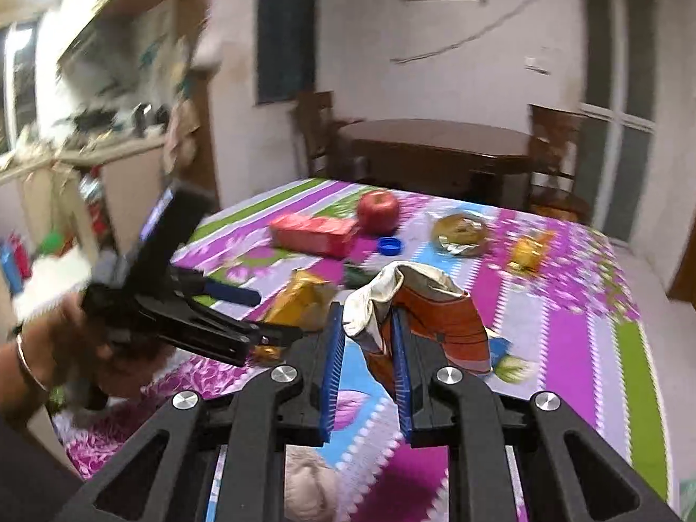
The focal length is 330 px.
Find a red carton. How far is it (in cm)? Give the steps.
Location: (295, 232)
Opposite edges: (309, 253), (313, 216)
Span in the image = sqrt((313 - 309)^2 + (253 - 216)^2) = 37 px
Actual span ≈ 5.8 cm
Distance = focal length * actual span / span in the image = 330 * 5.8 / 37 = 51.7 cm
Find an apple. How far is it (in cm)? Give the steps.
Location: (377, 213)
Opposite edges: (357, 212), (399, 212)
Span in the image = 399 - 357 = 42 px
Actual span ≈ 6.9 cm
Distance = focal length * actual span / span in the image = 330 * 6.9 / 42 = 54.2 cm
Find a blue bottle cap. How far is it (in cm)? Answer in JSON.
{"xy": [389, 244], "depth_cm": 50.4}
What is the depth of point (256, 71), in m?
1.801
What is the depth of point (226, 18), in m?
1.383
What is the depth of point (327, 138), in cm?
232.6
